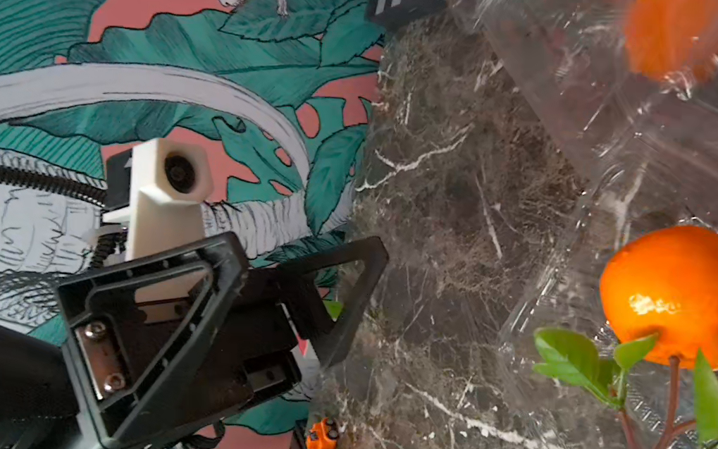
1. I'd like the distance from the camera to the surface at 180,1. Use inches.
26.0 inches.
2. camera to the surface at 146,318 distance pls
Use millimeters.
208 millimeters.
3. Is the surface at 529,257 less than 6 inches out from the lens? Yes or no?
No.
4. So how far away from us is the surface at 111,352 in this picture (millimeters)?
196 millimeters.
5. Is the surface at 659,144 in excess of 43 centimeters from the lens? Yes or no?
No.
